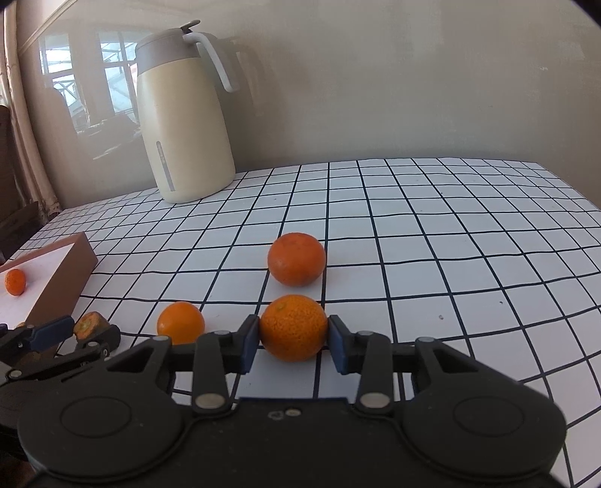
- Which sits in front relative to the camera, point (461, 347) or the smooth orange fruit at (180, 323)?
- Point (461, 347).
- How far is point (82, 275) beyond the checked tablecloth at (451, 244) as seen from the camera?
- 34 millimetres.
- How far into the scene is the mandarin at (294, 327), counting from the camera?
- 125 millimetres.
